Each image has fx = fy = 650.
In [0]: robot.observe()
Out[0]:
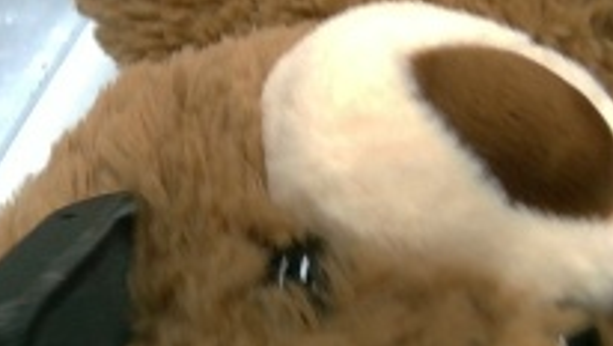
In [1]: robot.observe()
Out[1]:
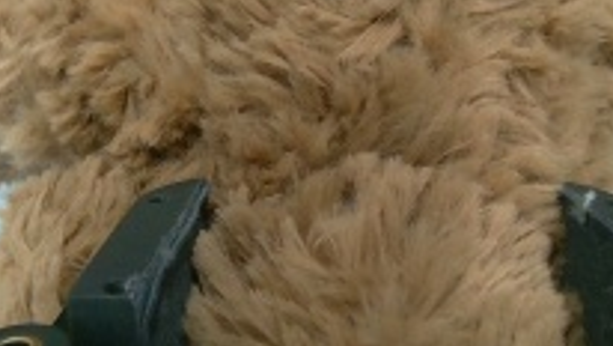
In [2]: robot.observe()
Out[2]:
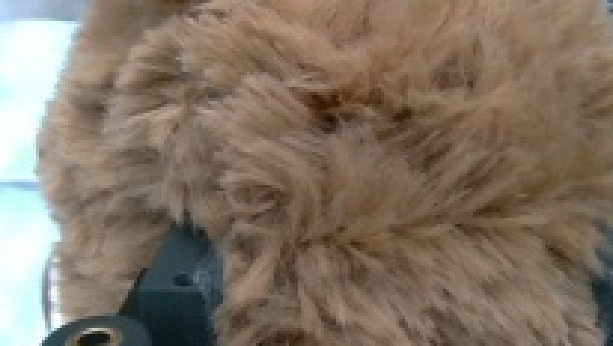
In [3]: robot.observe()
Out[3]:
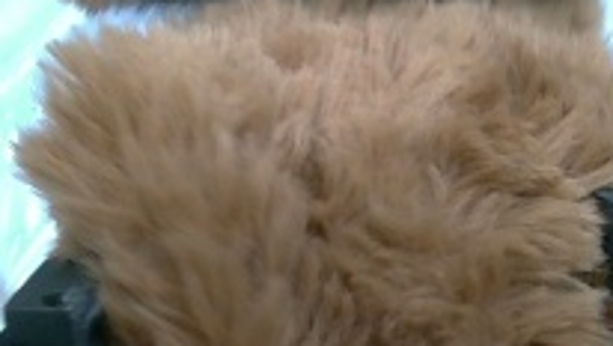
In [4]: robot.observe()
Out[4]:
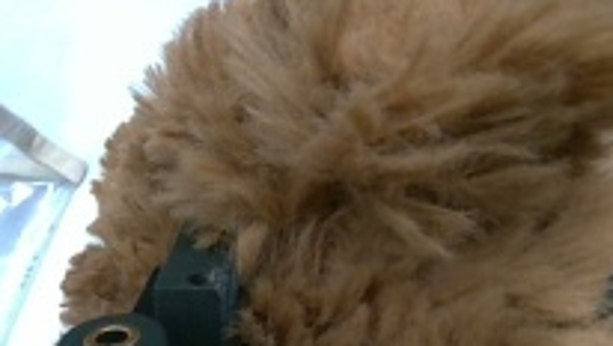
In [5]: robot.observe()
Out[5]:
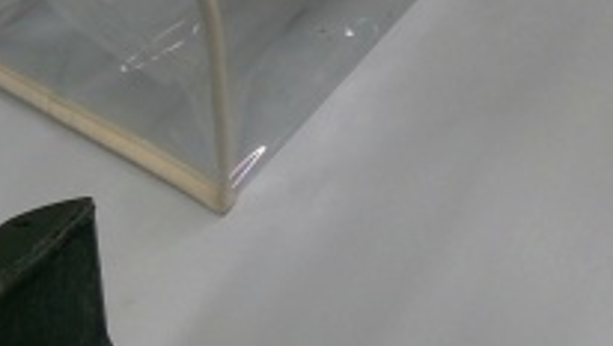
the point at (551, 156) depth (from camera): 30.2 centimeters.
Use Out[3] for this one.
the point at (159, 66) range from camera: 10.6 centimeters.
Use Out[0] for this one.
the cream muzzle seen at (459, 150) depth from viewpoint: 9.0 centimeters.
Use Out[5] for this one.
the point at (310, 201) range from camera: 29.4 centimeters.
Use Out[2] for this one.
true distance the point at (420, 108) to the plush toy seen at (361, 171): 1.1 centimeters.
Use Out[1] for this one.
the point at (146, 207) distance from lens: 9.2 centimeters.
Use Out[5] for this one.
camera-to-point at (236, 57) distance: 35.2 centimeters.
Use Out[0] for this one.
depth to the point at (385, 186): 8.8 centimeters.
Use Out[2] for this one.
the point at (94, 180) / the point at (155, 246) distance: 1.6 centimeters.
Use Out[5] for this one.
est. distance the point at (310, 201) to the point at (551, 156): 11.6 centimeters.
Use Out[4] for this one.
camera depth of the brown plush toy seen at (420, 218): 7.7 centimeters.
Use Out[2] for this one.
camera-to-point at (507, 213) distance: 8.2 centimeters.
